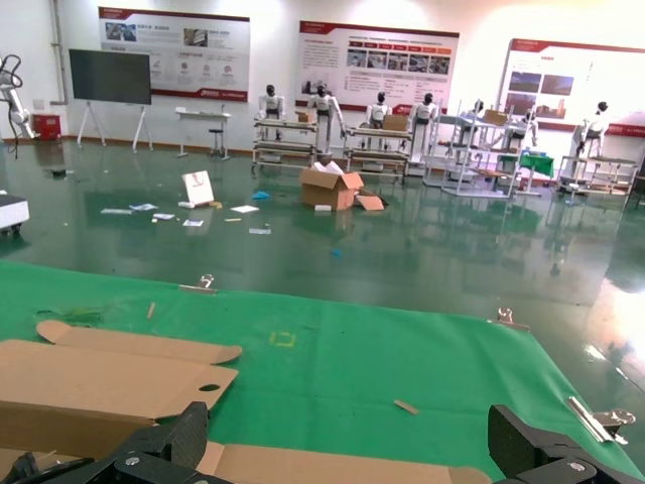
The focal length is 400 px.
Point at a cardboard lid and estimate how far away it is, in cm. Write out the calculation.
Location: (56, 332)
Edge pixels: (36, 329), (236, 357)
Size in pixels = √((236 − 36)² + (357 − 329)²) = 202 px
Physical size ≈ 30.0 cm
Depth = focal length × physical size ÷ size in pixels = 400 × 30.0 ÷ 202 = 59.4 cm
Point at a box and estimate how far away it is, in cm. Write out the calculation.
Location: (324, 189)
Edge pixels: (301, 187), (355, 192)
Size in pixels = √((355 − 301)² + (192 − 187)²) = 54 px
Physical size ≈ 59.1 cm
Depth = focal length × physical size ÷ size in pixels = 400 × 59.1 ÷ 54 = 437.8 cm
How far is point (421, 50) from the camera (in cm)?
539.0
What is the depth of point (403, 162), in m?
5.681
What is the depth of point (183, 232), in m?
3.416
